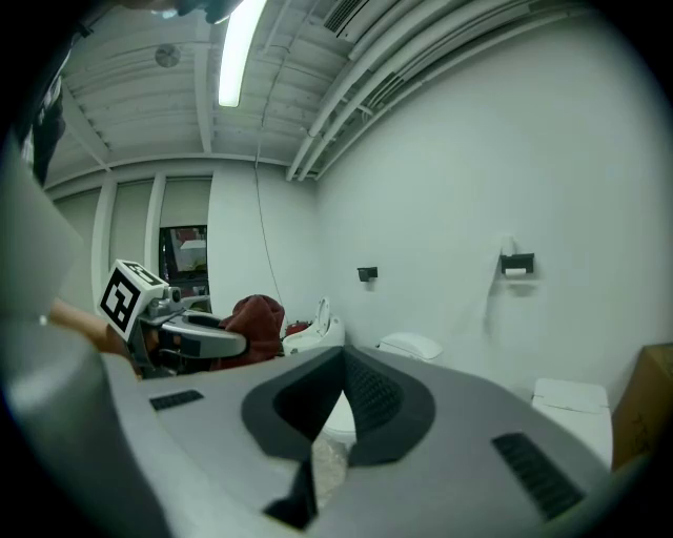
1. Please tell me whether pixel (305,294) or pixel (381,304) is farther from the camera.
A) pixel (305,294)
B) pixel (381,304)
A)
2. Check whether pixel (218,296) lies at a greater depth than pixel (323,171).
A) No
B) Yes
A)
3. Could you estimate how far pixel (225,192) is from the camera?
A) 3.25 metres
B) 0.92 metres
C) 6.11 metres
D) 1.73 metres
D)
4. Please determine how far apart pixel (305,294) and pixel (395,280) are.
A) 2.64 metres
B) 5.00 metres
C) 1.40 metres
C)
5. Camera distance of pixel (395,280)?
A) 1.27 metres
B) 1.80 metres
A)
